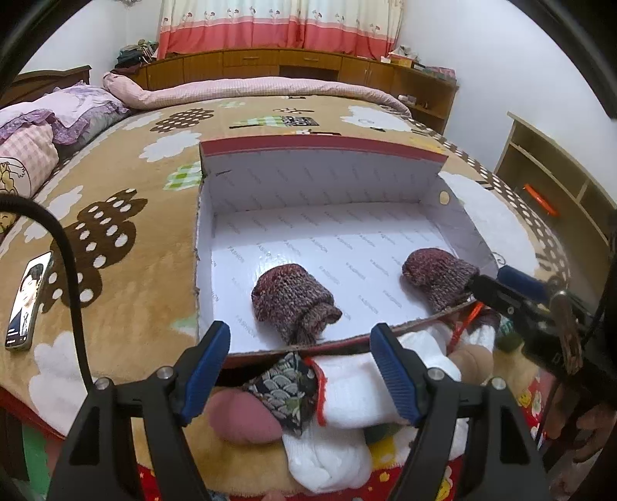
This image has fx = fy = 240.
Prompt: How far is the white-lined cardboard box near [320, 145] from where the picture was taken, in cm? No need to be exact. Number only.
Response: 20

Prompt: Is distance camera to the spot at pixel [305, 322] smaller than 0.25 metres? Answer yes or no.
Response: yes

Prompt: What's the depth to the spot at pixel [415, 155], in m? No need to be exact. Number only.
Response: 0.22

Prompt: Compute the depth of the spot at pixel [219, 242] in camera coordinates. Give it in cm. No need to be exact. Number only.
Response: 22

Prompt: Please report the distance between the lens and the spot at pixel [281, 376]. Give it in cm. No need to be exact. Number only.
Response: 13

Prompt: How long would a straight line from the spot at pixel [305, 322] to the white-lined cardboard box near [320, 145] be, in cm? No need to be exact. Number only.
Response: 16

